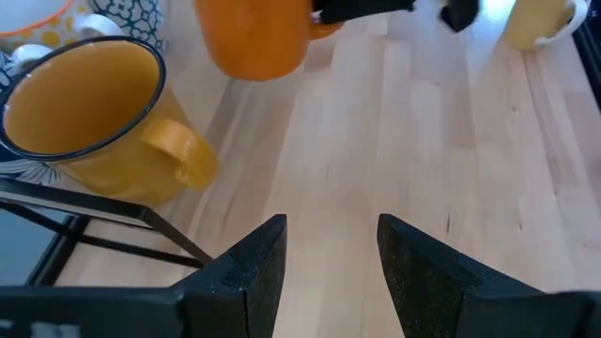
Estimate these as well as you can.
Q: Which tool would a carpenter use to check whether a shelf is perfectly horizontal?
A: A spirit level
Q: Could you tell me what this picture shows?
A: A black two-fingered gripper hovers over a light wooden surface, with a yellow-orange dark-rimmed mug at the left, an orange object at the top, and a black metal rack nearby.
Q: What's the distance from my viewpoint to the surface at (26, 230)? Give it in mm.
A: Approximately 403 millimeters.
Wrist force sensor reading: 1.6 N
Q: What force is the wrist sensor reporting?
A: 1.6 N
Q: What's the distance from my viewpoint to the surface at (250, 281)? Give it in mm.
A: 61 millimeters from the camera.
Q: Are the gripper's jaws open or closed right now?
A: The gripper is open, with a clear gap between its two black fingers.
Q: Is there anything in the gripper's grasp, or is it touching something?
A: Nothing is between the gripper's fingers, and it doesn't appear to be touching anything.
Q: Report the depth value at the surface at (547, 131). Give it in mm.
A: Somewhere near 446 millimeters.
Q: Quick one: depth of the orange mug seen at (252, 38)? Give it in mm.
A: 250 millimeters or so.
